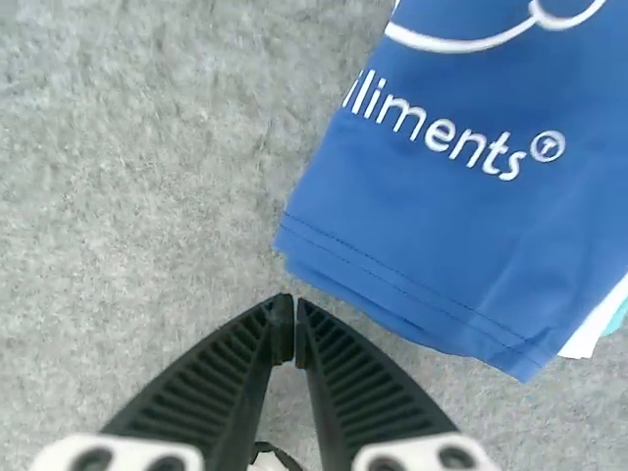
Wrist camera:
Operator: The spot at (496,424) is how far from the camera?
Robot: 28.4cm.
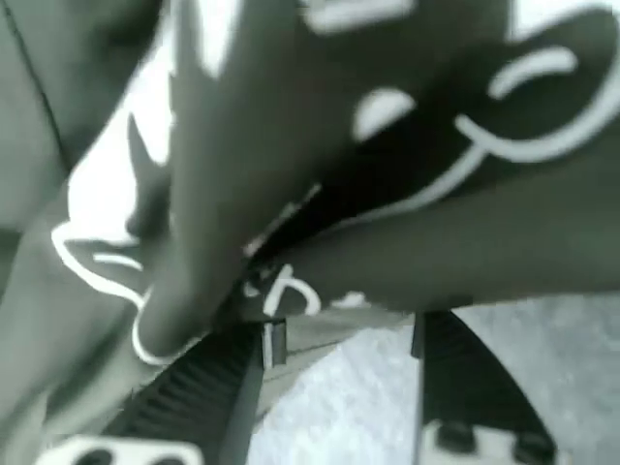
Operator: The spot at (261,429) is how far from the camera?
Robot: 16.4cm.
